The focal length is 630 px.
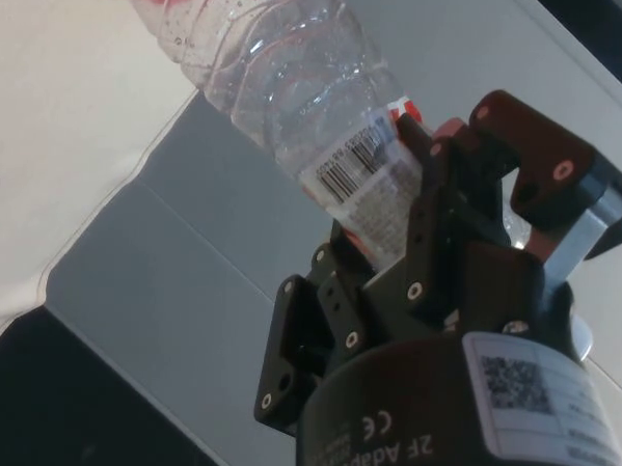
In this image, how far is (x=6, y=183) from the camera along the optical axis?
491mm

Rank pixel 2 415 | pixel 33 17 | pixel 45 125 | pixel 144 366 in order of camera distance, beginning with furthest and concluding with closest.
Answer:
pixel 144 366 > pixel 2 415 > pixel 45 125 > pixel 33 17

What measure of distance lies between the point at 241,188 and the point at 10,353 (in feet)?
1.96

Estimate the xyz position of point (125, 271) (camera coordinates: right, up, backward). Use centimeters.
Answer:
(-42.6, -8.8, -145.5)

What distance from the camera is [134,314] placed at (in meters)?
1.48

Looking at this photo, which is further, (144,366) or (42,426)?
(144,366)

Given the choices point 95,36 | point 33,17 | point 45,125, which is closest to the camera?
point 33,17

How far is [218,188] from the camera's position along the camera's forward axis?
4.481 feet

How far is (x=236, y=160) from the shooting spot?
1344 millimetres

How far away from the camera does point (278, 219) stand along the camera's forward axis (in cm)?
135.8

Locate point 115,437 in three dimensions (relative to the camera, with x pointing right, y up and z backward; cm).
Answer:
(-42.0, -44.1, -136.2)

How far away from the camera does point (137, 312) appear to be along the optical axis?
147.4 cm

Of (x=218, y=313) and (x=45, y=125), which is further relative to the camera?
(x=218, y=313)

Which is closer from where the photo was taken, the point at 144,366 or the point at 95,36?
the point at 95,36

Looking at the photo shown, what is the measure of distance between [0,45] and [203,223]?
1047 millimetres

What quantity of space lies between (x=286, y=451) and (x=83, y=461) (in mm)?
453

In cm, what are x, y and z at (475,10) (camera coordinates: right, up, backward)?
(30.3, 41.1, -118.5)

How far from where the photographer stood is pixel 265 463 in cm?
149.5

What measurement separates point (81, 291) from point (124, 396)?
26.7cm

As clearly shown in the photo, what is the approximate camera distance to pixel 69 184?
605mm

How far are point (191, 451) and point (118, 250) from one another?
49.8 cm

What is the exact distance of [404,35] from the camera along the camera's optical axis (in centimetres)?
122.1

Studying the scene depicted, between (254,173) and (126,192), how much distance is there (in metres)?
0.30
